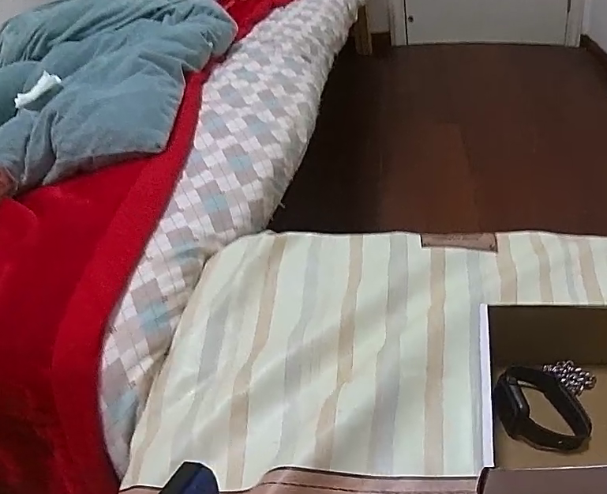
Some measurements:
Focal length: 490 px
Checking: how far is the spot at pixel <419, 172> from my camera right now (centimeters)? around 136.2 cm
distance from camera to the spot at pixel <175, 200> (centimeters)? around 57.6 cm
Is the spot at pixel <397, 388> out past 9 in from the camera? yep
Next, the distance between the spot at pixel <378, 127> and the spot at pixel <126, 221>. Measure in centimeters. around 123.5 cm
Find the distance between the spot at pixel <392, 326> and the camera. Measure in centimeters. around 39.1 cm
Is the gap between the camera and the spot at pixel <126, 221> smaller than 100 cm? yep
